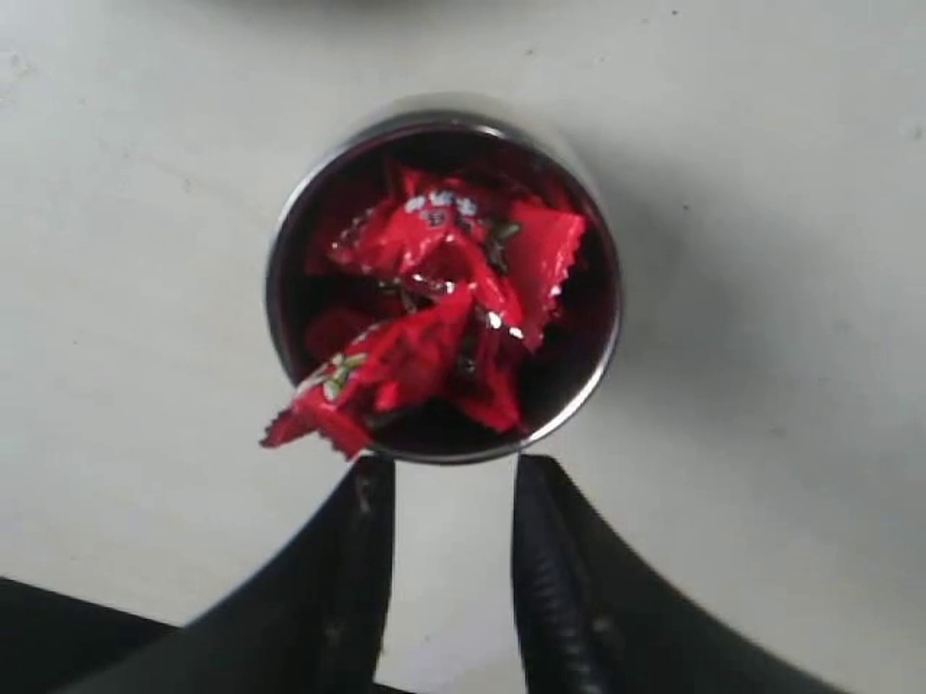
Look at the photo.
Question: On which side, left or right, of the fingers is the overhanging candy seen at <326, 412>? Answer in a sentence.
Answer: In the photo, the overhanging candy seen at <326, 412> is found to the left of the gripper.

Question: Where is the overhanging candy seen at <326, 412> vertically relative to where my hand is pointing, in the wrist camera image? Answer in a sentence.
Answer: For the arm to point straight at the overhanging candy seen at <326, 412>, its up/down shift in the gripper's own frame is 1.6 cm up.

